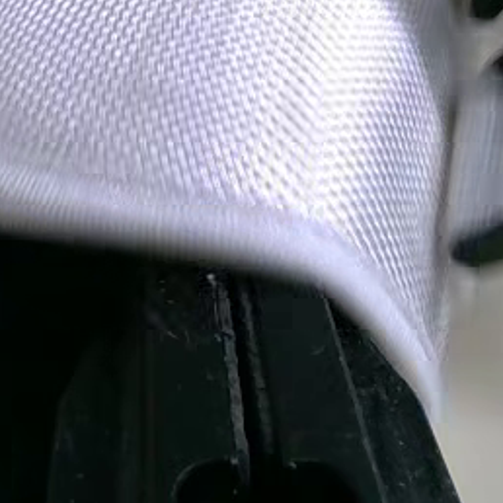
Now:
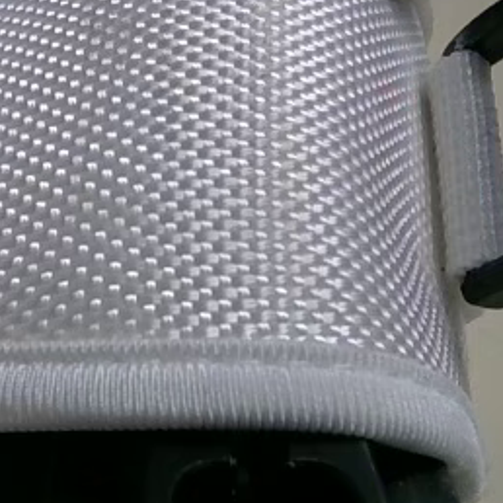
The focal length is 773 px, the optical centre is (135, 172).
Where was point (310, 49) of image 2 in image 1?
moved
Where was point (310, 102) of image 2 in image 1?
moved
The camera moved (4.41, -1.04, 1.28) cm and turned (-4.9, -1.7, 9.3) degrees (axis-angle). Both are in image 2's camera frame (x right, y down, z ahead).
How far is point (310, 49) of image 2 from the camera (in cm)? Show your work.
In image 1: it moved, so can't triangulate
Estimated depth: about 7.2 cm
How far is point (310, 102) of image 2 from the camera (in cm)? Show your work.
In image 1: it moved, so can't triangulate
Estimated depth: about 6.9 cm
